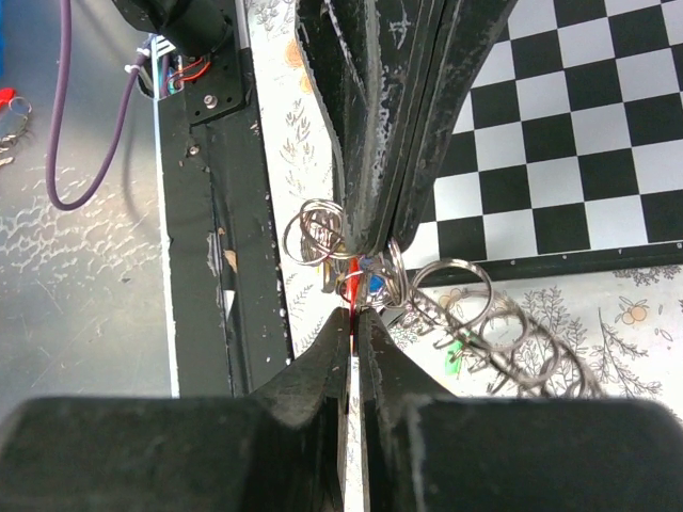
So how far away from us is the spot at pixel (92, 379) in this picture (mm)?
Close to 482 millimeters.
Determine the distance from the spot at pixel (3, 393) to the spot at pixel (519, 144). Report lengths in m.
They're about 0.597 meters apart.
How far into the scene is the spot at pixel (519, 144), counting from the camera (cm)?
The depth is 34.8 centimeters.
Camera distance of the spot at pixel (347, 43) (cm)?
It's 12.0 centimeters away.
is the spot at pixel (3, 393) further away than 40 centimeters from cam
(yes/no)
Yes.
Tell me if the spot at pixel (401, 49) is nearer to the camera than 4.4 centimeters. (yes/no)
No.
